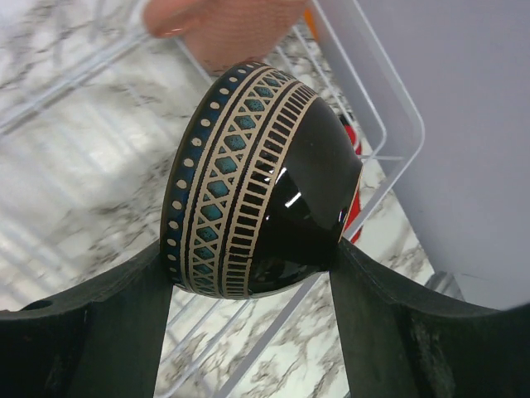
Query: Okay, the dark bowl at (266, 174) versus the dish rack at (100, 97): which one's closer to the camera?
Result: the dark bowl
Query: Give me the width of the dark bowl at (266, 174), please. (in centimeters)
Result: 6.8 centimeters
